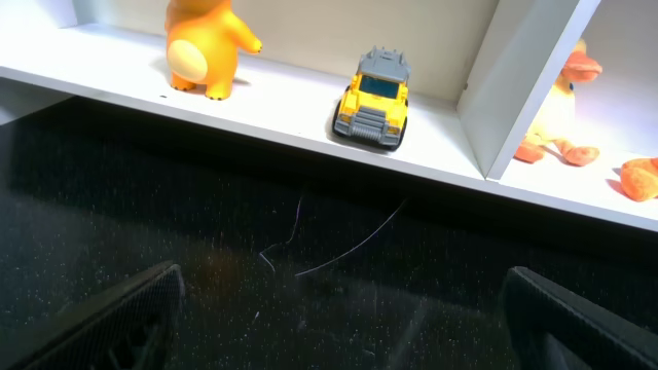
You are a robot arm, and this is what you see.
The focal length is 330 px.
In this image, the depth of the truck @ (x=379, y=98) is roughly 0.277m.
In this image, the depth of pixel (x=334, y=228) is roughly 0.346m.
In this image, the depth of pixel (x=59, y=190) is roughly 0.325m.
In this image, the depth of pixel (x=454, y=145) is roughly 0.336m.
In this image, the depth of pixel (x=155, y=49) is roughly 0.422m.
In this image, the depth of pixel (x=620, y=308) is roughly 0.318m.
